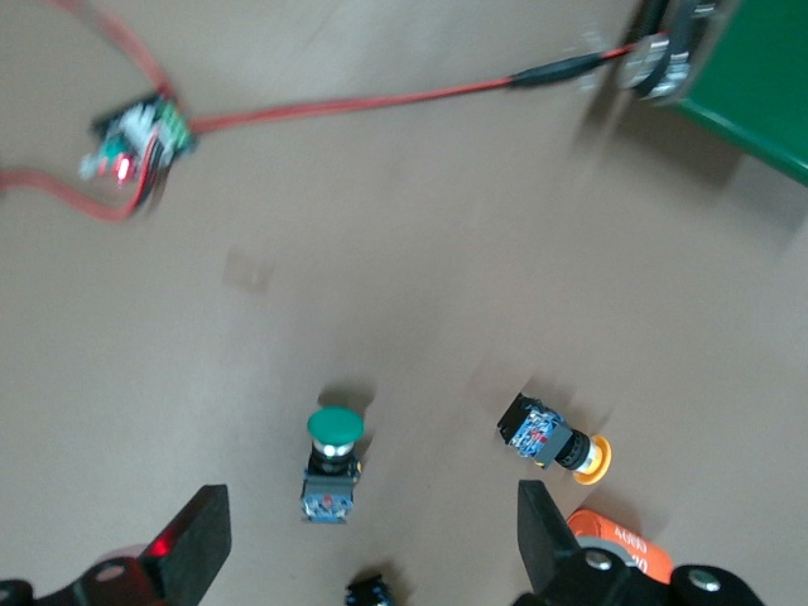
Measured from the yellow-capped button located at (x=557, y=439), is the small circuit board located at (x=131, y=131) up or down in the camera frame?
up
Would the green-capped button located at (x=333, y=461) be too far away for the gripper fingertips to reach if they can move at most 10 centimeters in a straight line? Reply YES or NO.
YES
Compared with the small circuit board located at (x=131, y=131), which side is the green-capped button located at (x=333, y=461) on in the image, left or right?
right
